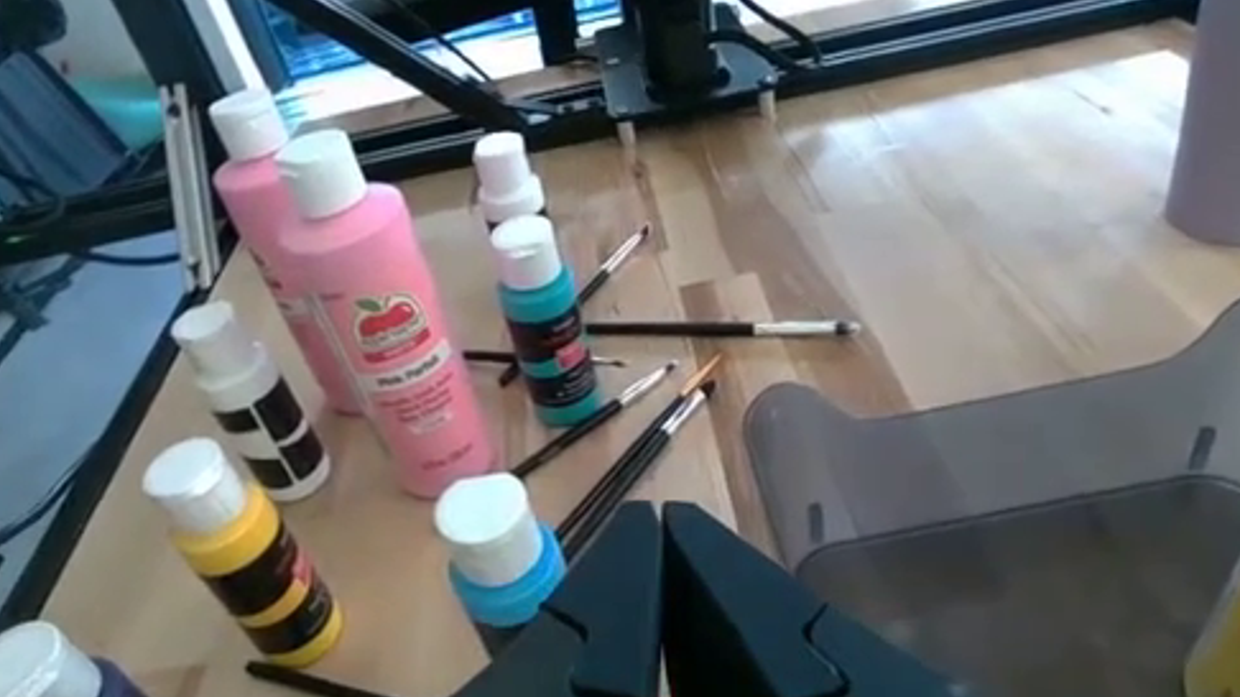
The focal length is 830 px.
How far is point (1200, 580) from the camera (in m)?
0.28
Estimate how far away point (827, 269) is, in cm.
45.8
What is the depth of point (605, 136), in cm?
64.6
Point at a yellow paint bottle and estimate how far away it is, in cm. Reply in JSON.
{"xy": [230, 537], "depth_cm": 28.1}
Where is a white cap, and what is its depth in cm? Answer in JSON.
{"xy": [31, 682], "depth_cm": 21.9}
